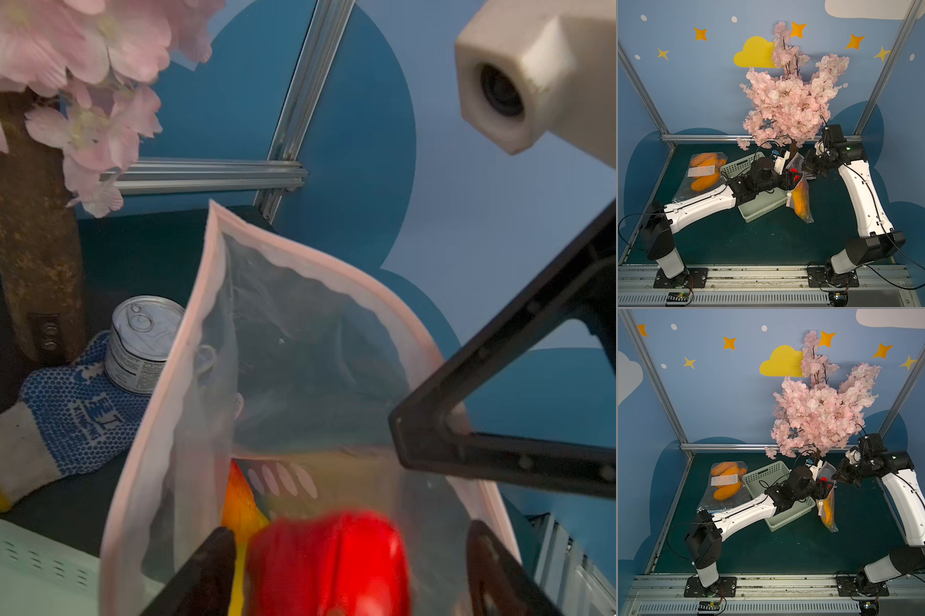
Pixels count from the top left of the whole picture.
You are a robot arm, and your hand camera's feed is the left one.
Straight-line range from the fingertips to the blue-dotted glove at (61, 422): 32 cm.
Counting only the direction the gripper points, the tin can at (146, 342) is ahead of the jaw tips by 21 cm.
The lateral correction needed for the tin can at (146, 342) is to the left.
